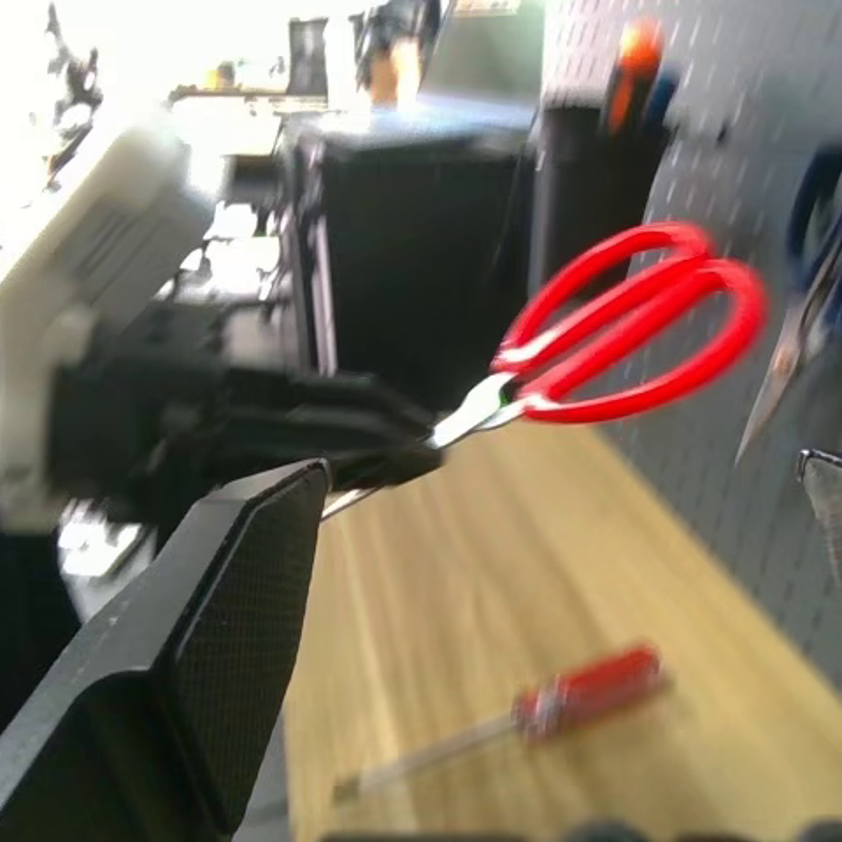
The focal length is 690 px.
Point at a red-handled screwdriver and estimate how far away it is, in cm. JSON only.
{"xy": [583, 693], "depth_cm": 34.2}
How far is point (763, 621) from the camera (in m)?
0.410
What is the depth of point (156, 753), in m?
0.063
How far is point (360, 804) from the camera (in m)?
0.308
